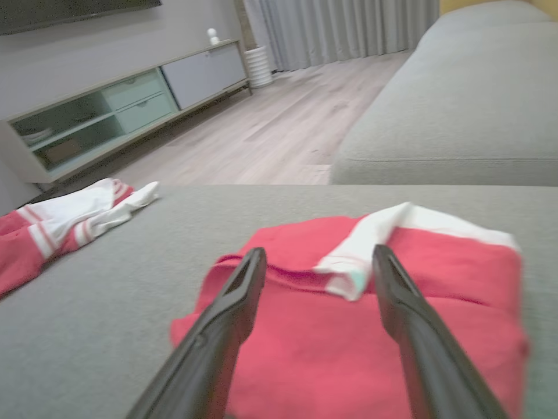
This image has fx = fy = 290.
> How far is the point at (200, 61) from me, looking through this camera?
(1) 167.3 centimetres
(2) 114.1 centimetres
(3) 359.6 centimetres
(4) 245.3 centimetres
(4) 245.3 centimetres
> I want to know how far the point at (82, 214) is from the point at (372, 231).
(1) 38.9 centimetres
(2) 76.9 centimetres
(1) 38.9 centimetres
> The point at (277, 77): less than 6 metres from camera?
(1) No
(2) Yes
(2) Yes
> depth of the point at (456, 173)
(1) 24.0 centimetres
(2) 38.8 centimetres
(2) 38.8 centimetres
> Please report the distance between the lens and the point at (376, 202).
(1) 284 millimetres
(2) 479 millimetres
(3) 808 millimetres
(1) 284 millimetres
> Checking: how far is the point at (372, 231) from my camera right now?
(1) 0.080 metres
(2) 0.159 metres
(2) 0.159 metres
